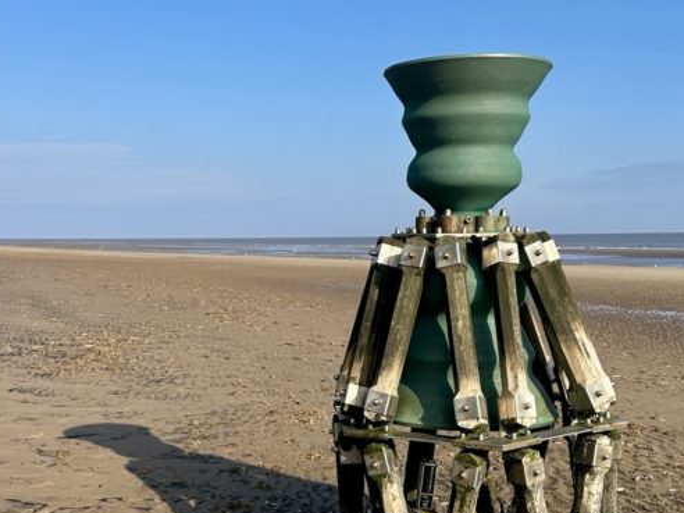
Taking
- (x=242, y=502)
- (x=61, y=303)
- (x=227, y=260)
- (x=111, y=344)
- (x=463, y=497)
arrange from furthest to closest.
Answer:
(x=227, y=260) → (x=61, y=303) → (x=111, y=344) → (x=242, y=502) → (x=463, y=497)

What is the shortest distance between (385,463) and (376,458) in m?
0.06

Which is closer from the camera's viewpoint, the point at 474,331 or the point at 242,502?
the point at 474,331

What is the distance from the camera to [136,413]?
1068 cm

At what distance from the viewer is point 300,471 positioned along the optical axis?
8.48m

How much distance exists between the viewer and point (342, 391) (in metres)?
5.19

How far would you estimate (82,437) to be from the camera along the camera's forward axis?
936 cm

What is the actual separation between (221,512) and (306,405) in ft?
14.6

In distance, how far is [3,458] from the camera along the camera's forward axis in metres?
8.46

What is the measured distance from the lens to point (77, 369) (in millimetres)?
13418

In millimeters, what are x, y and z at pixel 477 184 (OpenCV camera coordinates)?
(761, -401, 5095)

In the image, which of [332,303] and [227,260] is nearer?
[332,303]

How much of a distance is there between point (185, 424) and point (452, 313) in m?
6.13

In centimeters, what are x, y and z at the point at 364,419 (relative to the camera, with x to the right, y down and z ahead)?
(13, 95, 502)

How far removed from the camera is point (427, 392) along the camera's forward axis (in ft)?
16.5

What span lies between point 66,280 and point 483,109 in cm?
3024

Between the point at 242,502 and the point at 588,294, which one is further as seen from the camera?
the point at 588,294

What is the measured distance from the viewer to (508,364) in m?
4.86

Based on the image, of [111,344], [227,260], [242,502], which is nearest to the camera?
[242,502]

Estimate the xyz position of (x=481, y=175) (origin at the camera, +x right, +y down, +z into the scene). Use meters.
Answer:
(0.78, -0.45, 5.08)

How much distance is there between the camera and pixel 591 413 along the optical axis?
5.08 metres

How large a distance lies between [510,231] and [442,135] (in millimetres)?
676

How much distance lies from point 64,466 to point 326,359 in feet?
25.0
